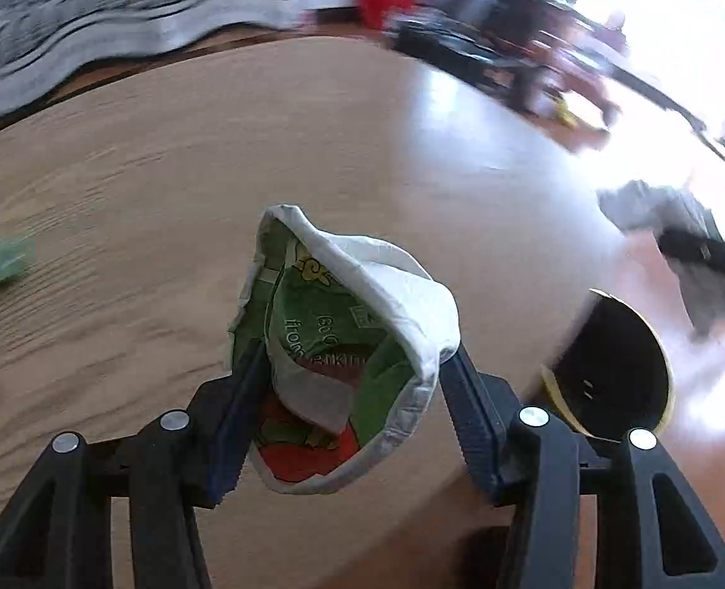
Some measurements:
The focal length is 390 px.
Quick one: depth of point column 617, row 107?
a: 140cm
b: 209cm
a
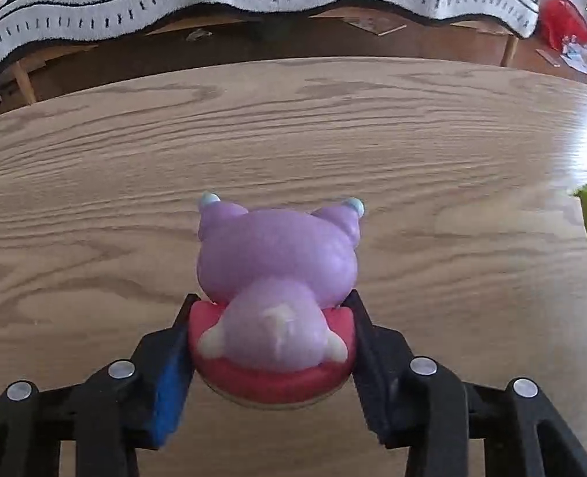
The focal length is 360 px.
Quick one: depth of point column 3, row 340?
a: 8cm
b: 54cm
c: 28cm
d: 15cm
d
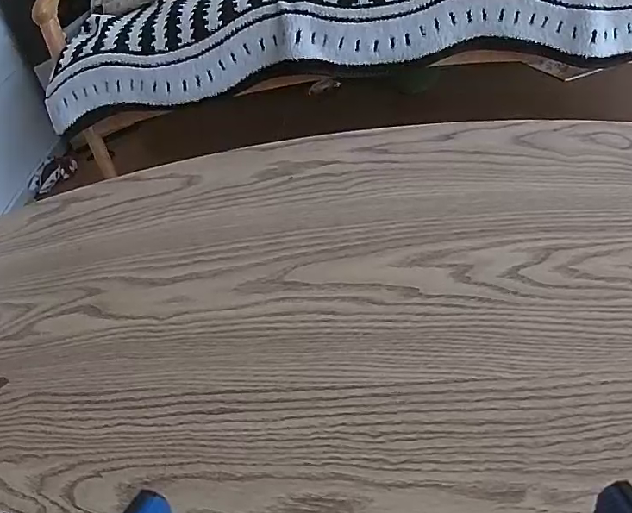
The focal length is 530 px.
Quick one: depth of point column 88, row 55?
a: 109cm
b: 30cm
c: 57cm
a
